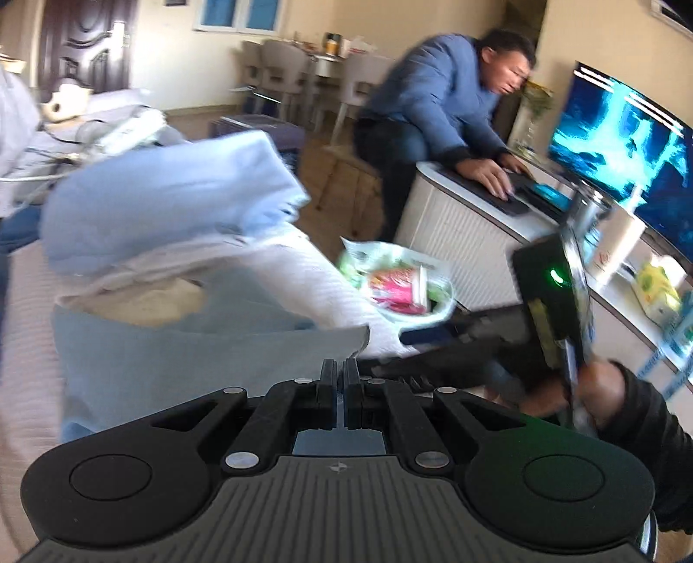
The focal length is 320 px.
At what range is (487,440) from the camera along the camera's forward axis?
62 millimetres

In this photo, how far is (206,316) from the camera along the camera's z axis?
12.30 inches

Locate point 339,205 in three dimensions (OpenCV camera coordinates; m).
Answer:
(0.015, -0.390, 1.488)

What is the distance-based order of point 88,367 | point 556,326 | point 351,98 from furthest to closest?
1. point 351,98
2. point 88,367
3. point 556,326

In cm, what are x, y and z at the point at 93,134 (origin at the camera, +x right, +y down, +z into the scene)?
(-54.5, -34.9, 51.5)

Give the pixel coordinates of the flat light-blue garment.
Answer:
[182,359]

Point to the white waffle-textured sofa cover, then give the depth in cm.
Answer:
[299, 276], 37.9 cm

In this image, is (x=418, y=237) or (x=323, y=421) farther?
(x=418, y=237)

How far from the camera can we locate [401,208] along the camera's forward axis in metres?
0.93

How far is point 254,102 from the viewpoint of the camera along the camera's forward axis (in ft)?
8.62

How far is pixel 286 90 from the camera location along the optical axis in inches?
88.56

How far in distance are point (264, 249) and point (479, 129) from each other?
1.01 metres

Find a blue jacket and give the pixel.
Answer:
(438, 103)

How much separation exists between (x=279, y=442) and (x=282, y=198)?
13.53 inches

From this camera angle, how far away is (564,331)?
0.15m

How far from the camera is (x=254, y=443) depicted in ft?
0.21

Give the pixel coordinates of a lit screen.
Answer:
(624, 143)

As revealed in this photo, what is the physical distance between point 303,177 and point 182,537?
1.79m

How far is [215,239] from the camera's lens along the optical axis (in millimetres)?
363

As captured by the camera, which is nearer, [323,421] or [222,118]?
[323,421]

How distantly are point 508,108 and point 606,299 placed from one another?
7.649 ft
